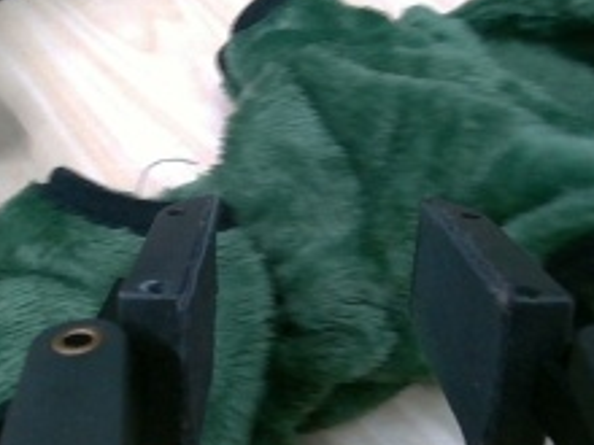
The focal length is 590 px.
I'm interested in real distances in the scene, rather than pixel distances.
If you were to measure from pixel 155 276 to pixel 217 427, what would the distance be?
0.146 ft

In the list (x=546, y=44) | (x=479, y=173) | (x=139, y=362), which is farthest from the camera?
(x=546, y=44)

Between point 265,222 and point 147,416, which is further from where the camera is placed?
point 265,222

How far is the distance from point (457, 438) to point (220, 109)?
140 mm

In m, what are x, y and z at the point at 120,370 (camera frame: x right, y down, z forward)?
(-0.018, 0.015, 0.060)

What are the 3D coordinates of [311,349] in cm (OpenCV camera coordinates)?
(0.3, 2.9, 13.5)

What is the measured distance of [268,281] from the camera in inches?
5.07

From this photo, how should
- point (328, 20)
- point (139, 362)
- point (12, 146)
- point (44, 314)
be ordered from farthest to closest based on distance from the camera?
point (12, 146)
point (328, 20)
point (44, 314)
point (139, 362)

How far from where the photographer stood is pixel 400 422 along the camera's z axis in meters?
0.16

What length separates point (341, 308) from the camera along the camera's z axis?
0.14 m

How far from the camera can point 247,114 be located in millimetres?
160

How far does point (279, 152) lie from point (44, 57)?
0.16m

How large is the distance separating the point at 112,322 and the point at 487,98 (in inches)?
4.41

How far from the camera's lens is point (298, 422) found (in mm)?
144

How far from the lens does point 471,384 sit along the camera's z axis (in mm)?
80

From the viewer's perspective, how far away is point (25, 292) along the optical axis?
0.11 m

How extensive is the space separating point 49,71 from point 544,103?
19.6 cm

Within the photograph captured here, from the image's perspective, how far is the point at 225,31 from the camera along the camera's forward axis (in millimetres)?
251

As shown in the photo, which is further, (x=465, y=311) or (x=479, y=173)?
(x=479, y=173)

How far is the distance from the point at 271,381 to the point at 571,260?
69 millimetres

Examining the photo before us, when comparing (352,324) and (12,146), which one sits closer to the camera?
(352,324)

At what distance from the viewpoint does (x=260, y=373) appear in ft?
0.37

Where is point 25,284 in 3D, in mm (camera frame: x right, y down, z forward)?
(-55, 13, 116)
